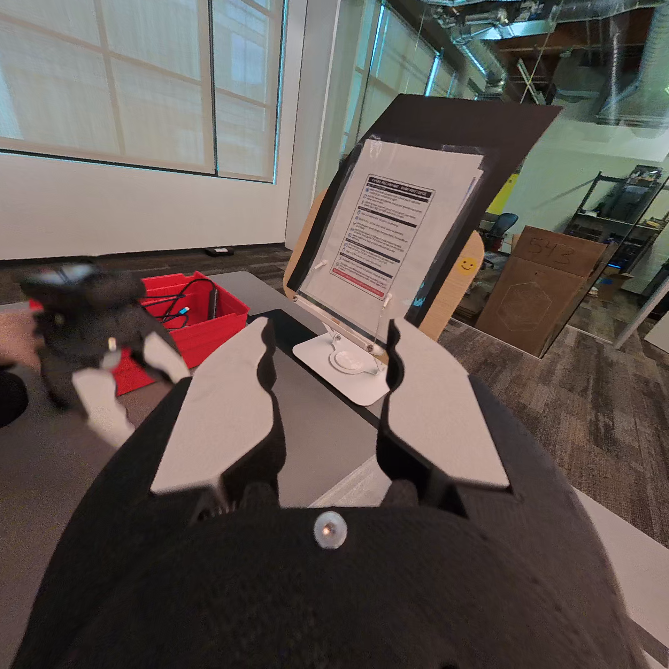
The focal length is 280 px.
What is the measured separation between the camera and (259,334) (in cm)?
11.2

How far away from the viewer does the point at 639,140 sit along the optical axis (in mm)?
4362

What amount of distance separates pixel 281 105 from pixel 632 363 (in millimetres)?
4358

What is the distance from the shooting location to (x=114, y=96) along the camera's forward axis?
2121 mm

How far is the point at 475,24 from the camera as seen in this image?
3145mm

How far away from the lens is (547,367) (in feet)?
7.590

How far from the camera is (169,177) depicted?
2548mm

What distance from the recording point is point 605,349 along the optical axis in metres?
2.858

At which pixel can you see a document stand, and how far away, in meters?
(380,231), 0.467 meters

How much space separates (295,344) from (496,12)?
4398mm

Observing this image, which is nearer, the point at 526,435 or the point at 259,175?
the point at 526,435

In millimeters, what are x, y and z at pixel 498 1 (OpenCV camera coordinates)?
(1659, -3380, 2847)

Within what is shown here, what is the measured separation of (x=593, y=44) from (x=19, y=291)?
705.0 cm

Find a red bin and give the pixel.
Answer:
[202, 318]

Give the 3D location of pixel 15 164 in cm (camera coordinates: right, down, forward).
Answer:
(-214.6, -114.7, 189.1)

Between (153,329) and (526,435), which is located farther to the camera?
(153,329)

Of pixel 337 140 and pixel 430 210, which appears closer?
pixel 430 210

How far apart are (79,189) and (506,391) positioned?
3.489 metres

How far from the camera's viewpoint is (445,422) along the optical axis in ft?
0.246
